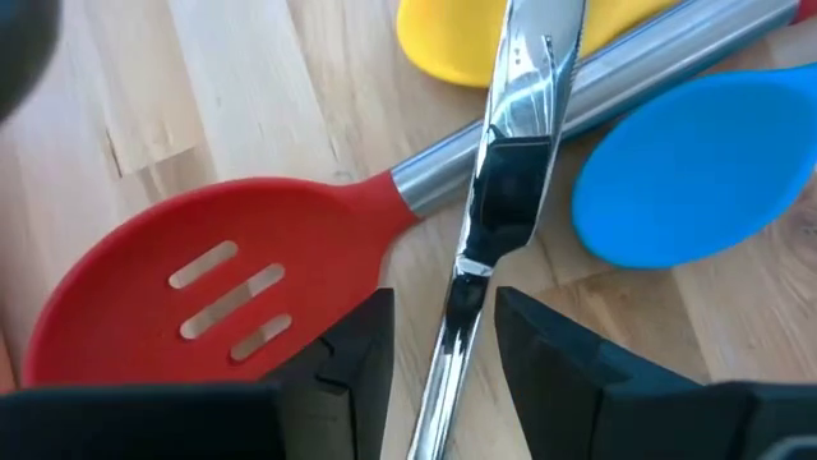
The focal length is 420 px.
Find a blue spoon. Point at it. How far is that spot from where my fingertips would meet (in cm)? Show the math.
Where the fingertips would meet: pixel (449, 307), depth ≈ 11.0 cm
Blue spoon: pixel (696, 168), depth ≈ 10.7 cm
Ahead = object depth − fingertip depth = 10.7 − 11.0 = -0.3 cm
Right of the fingertips ≈ 6.4 cm
Down from the fingertips ≈ -3.6 cm
Distance = √(ahead² + right² + down²) = √((-0.3)² + 6.4² + (-3.6)²) = 7.3 cm
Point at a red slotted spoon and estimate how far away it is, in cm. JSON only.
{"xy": [218, 288], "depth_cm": 13.0}
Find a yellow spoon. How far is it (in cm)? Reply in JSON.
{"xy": [460, 45], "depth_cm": 12.0}
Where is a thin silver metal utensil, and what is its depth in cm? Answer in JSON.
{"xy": [504, 180], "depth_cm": 11.0}
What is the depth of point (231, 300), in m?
0.145
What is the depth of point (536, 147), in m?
0.107
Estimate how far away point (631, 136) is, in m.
0.108
